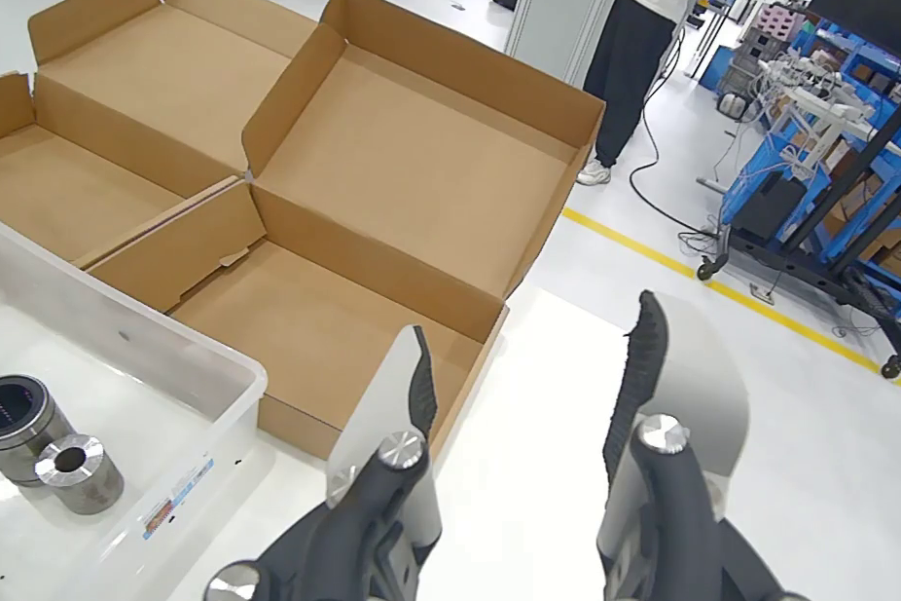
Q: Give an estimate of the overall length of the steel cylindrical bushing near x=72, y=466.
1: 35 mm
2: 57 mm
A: 2: 57 mm
